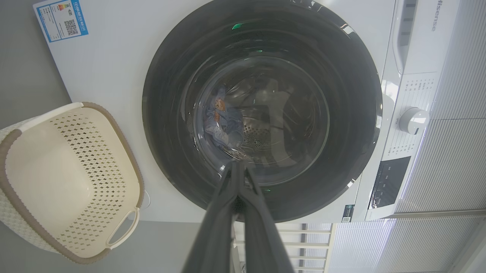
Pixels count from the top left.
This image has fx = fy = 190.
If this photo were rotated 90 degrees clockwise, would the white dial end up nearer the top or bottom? Bottom
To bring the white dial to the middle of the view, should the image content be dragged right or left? Left
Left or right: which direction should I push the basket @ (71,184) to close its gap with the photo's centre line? Right
